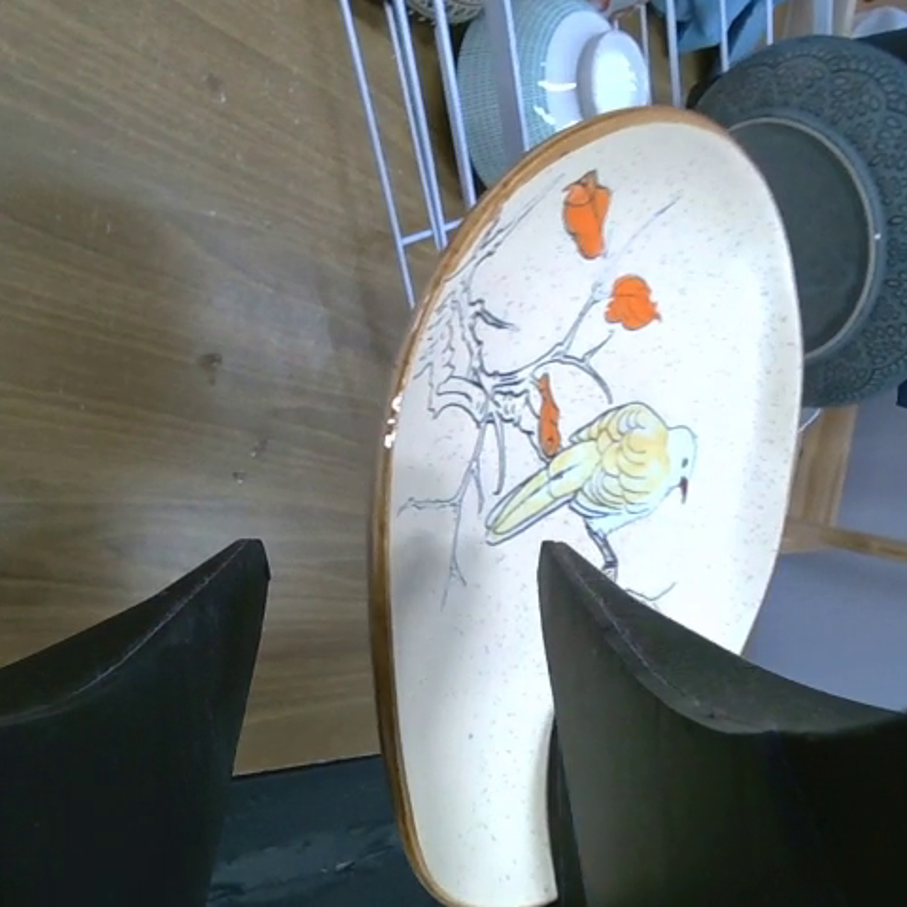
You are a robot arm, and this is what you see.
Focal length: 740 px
What depth direction, closer to the camera or farther from it, takes the cream plate seen at 598,392 to the dark grey round plate seen at 862,155?
(1) closer
(2) farther
(2) farther

Toward which side of the picture must the cream plate seen at 598,392 be pushed to come into line with the gripper?
(1) left
(2) right
(1) left

To land on the dark grey round plate seen at 862,155, should the cream plate seen at 598,392 move up or down on screen?
(1) up
(2) down
(1) up

